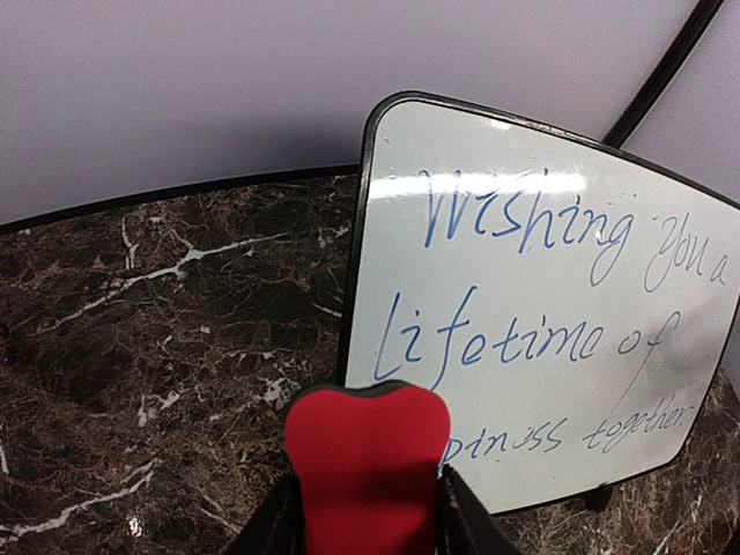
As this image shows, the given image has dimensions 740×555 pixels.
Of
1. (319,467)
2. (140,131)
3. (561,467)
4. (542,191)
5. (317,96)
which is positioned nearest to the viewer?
(319,467)

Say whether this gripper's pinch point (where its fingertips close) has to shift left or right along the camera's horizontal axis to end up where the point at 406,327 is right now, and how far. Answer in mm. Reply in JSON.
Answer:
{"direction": "right", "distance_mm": 23}

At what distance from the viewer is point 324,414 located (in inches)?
3.35

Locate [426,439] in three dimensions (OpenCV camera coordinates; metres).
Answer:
(0.015, 0.037, 0.086)

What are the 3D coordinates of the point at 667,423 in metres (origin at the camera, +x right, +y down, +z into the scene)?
(0.317, 0.149, 0.304)

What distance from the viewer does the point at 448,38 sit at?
0.401m

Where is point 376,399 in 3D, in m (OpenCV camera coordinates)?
(0.004, 0.027, 0.086)

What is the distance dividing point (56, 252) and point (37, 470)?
22.3 cm

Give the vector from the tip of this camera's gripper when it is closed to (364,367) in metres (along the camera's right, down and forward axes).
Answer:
(0.000, -0.005, 0.128)

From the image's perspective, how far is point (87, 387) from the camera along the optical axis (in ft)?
0.916

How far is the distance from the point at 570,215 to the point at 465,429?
154mm

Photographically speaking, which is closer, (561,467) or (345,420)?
(345,420)

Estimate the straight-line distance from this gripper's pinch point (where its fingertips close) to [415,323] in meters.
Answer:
0.133

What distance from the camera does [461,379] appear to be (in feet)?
0.770

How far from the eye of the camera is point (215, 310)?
1.151ft

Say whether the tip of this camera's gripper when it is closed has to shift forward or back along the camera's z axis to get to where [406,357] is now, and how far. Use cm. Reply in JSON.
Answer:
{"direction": "forward", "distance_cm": 13.1}

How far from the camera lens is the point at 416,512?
0.271 ft

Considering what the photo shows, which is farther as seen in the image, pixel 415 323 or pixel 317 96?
pixel 317 96

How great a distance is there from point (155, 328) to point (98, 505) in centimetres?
16.6

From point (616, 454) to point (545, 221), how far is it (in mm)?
253

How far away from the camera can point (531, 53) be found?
0.453 m

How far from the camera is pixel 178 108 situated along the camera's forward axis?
1.161 ft

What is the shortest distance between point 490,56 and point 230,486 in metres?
0.553

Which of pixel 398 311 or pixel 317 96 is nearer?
pixel 398 311

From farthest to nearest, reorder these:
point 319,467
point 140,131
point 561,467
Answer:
1. point 140,131
2. point 561,467
3. point 319,467

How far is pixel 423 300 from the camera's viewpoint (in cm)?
21.5

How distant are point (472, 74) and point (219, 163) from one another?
342 millimetres
